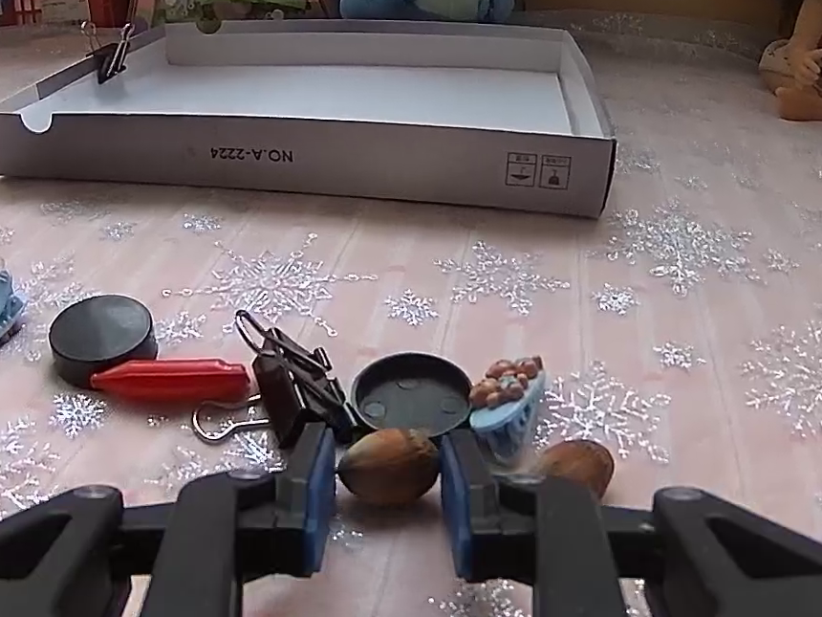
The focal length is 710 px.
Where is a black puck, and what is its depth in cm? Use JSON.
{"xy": [103, 338], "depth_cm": 20.0}
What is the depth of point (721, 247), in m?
0.271
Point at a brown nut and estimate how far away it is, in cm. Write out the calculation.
Pixel: (390, 467)
Opposite edges: (358, 499), (422, 434)
Size in pixels = sqrt((422 - 358)^2 + (499 - 434)^2) = 91 px
Physical size: about 2.0 cm
Depth = focal length * physical size / size in pixels = 710 * 2.0 / 91 = 15.6 cm
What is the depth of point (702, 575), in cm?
6.5
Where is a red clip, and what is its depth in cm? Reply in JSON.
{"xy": [170, 378], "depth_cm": 18.8}
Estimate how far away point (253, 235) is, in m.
0.274
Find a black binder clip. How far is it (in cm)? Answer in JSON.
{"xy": [299, 381], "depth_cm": 18.0}
